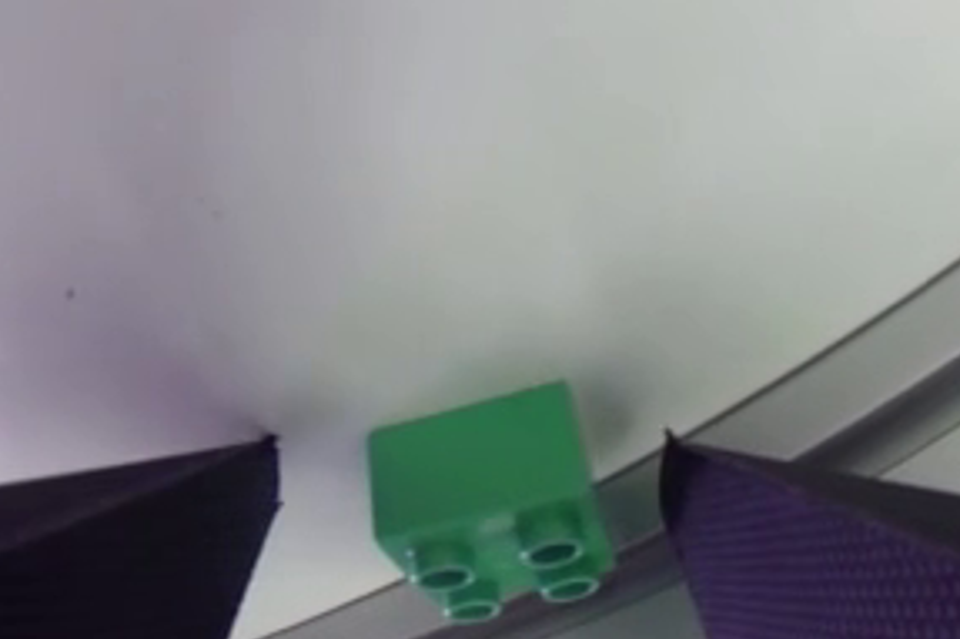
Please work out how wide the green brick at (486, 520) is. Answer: Somewhere near 3.1 centimetres.
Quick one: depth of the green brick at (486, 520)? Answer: Maybe 9.9 centimetres.
